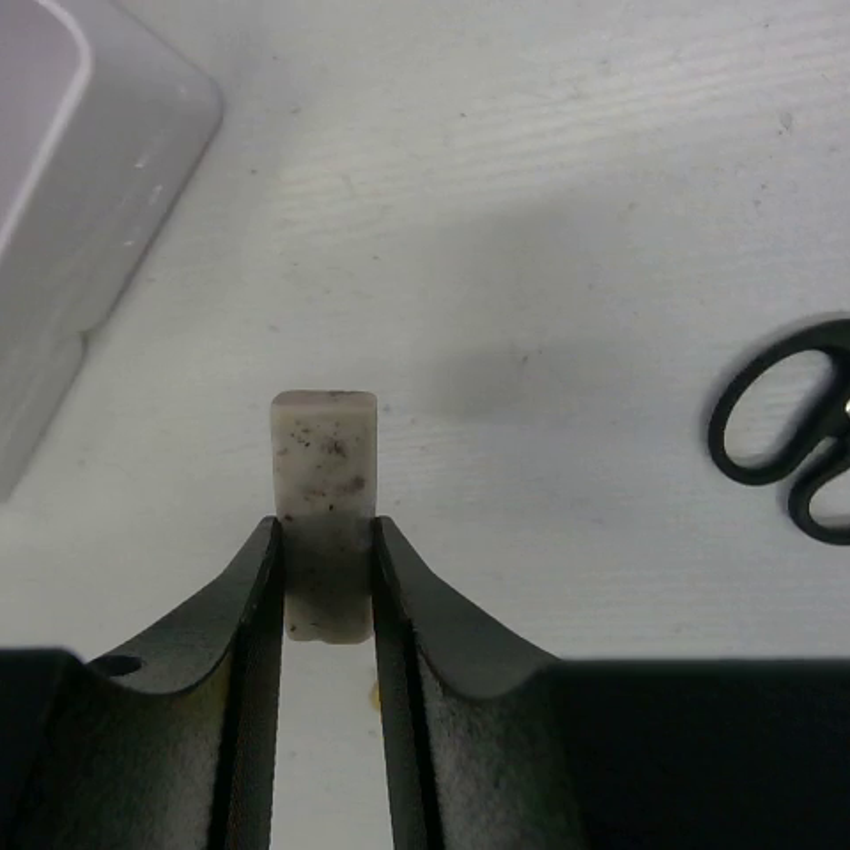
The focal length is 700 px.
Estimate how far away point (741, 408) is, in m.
0.189
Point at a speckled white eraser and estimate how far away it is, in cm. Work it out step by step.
Position in the image: (326, 468)
Edges: (278, 517), (372, 517)
Size in the image = 372 - 278 = 94 px
True size ≈ 1.9 cm
Depth = focal length · true size / size in the image = 700 · 1.9 / 94 = 14.1 cm
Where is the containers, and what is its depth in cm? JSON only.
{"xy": [23, 417], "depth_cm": 23.2}
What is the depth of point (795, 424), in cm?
18.6
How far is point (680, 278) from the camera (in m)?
0.184
